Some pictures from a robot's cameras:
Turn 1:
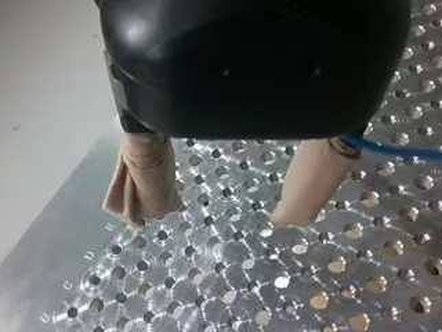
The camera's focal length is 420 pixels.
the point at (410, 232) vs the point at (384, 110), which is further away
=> the point at (384, 110)
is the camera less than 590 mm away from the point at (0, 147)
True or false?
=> false
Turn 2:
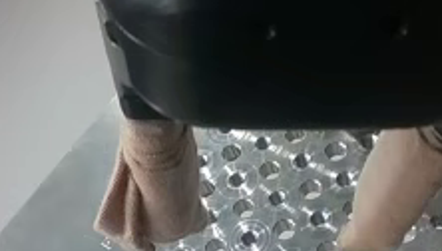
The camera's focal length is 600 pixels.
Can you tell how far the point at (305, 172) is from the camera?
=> about 245 mm
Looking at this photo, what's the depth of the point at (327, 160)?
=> about 246 mm
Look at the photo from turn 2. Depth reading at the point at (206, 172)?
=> about 259 mm
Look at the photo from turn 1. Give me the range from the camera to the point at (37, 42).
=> about 1436 mm
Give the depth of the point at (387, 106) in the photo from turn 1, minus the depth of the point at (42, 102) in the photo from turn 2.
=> -1031 mm
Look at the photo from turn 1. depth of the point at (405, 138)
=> about 236 mm
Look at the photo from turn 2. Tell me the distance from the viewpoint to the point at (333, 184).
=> about 239 mm
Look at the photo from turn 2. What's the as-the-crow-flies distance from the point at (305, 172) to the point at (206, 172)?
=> about 43 mm
